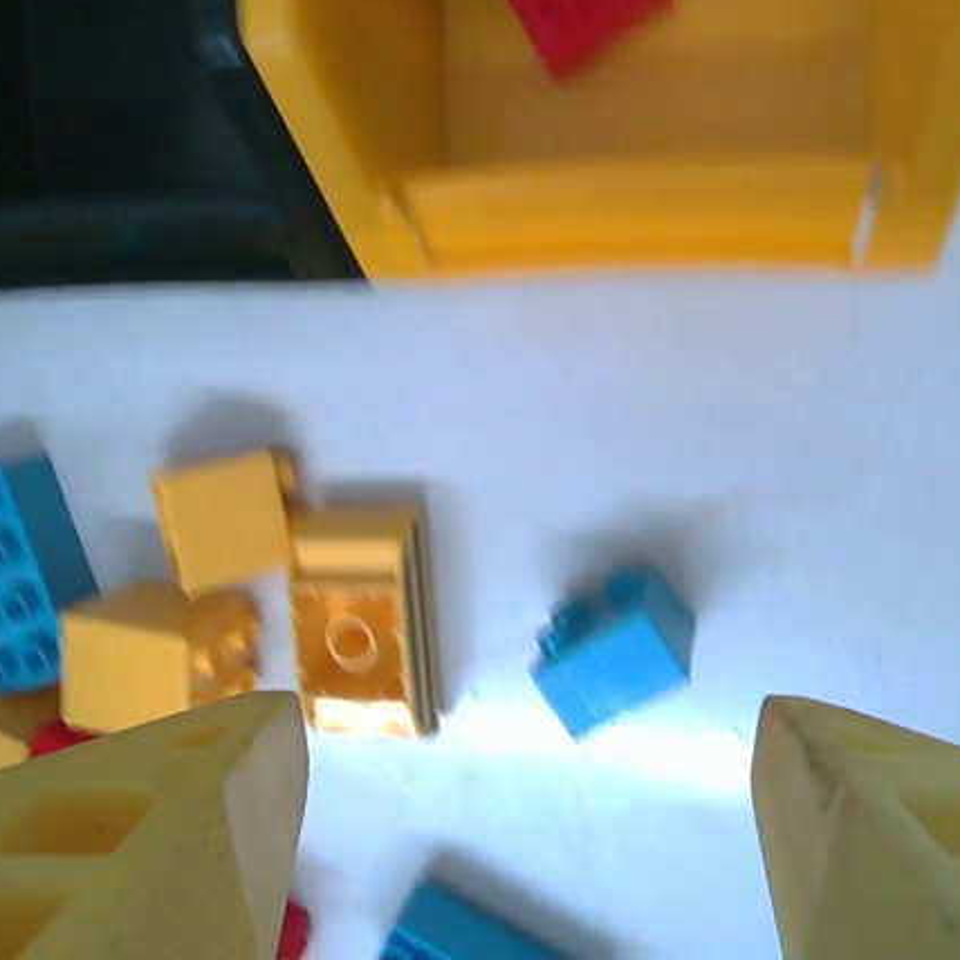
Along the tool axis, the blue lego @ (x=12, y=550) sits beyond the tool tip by 14 cm.
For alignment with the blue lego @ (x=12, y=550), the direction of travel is left.
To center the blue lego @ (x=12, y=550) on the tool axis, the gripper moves 15 cm left and 7 cm down.
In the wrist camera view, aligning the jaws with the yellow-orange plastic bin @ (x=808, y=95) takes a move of 6 cm right and 5 cm up.
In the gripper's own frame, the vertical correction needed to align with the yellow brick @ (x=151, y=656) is 9 cm down.
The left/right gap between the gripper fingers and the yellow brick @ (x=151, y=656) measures 10 cm left.
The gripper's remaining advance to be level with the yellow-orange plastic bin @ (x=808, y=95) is 14 cm.
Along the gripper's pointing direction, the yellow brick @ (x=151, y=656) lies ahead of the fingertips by 11 cm.
